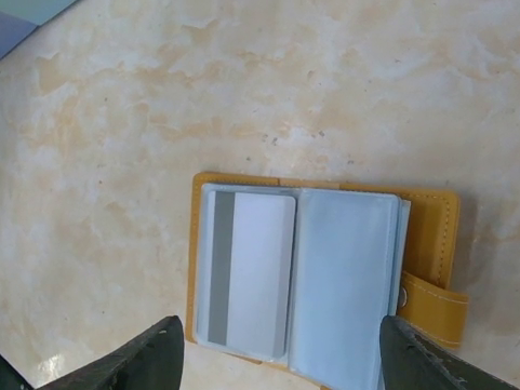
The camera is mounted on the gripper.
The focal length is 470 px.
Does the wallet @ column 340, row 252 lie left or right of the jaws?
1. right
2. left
1. right
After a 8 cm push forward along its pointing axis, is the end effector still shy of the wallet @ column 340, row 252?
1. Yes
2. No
2. No
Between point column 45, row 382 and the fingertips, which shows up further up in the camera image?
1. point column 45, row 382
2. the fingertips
2. the fingertips
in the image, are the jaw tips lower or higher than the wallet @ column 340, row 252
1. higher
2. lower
2. lower
